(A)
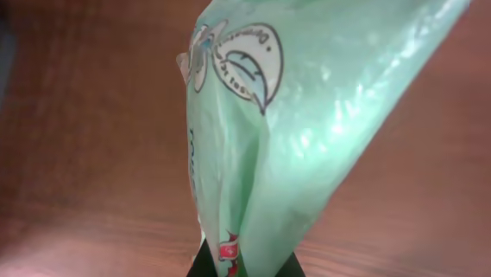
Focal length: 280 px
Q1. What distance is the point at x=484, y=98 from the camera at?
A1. Around 0.352 meters

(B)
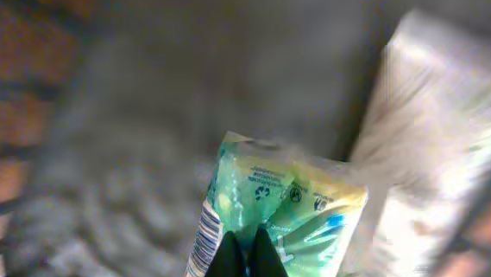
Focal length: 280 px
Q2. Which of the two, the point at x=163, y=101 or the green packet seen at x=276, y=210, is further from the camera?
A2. The point at x=163, y=101

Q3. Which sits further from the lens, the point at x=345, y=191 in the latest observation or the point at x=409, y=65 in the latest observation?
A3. The point at x=409, y=65 in the latest observation

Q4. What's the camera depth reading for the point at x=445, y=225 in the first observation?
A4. Around 0.333 meters

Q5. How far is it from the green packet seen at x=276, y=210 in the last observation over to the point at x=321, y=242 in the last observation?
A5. Around 0.021 meters

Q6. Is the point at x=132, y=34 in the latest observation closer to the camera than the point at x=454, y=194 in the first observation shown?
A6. Yes

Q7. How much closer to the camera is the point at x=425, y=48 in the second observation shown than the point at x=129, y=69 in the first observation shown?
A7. 0.227 meters

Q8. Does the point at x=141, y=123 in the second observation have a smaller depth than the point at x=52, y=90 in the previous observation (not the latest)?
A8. Yes

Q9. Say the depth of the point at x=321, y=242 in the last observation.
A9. Around 0.097 meters

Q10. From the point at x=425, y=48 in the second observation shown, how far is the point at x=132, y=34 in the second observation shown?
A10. Around 0.152 meters

